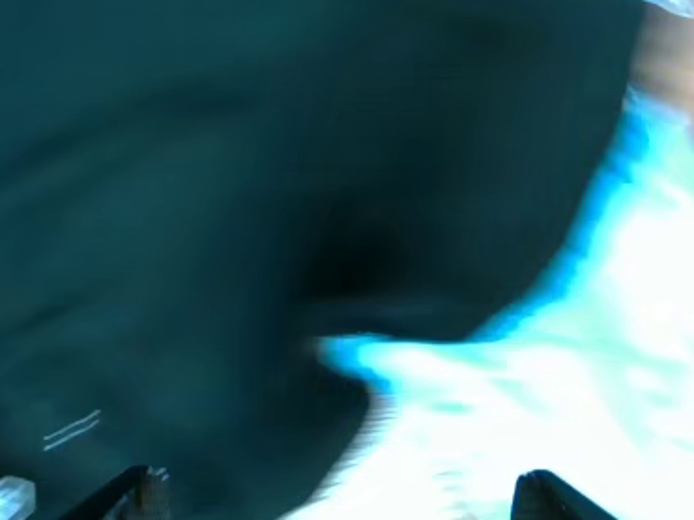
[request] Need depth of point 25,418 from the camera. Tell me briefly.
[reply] The depth of point 25,418 is 271 millimeters.
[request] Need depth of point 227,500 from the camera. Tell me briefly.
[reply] The depth of point 227,500 is 289 millimeters.
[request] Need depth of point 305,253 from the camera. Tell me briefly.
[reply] The depth of point 305,253 is 263 millimeters.
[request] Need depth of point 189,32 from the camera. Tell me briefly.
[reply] The depth of point 189,32 is 237 millimeters.
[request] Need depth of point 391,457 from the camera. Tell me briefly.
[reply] The depth of point 391,457 is 300 millimeters.
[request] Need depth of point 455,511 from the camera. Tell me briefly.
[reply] The depth of point 455,511 is 311 millimeters.
